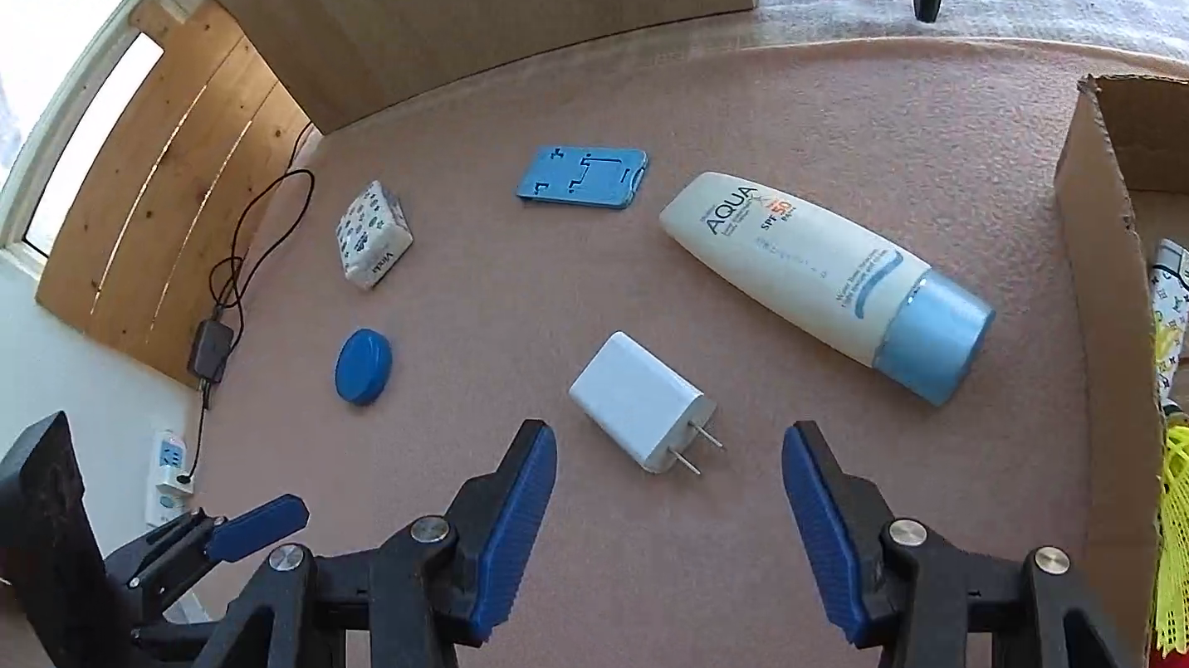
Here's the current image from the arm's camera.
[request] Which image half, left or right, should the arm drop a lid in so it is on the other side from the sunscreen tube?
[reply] left
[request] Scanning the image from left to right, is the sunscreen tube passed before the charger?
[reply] no
